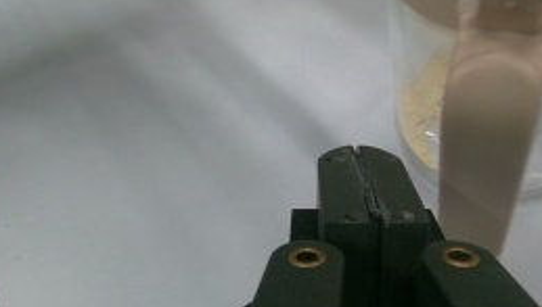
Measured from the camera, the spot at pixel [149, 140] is 0.223 m away.
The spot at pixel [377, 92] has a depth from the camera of 0.197 m.
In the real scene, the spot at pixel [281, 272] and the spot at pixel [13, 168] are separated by 0.219 m, point to point.
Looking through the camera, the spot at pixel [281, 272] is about 0.064 m away.
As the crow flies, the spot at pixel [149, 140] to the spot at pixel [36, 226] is 0.062 m.
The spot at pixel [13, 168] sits 0.241 m from the camera.
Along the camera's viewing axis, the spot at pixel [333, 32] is 0.227 m out.
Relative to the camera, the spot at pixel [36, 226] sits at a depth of 0.214 m.
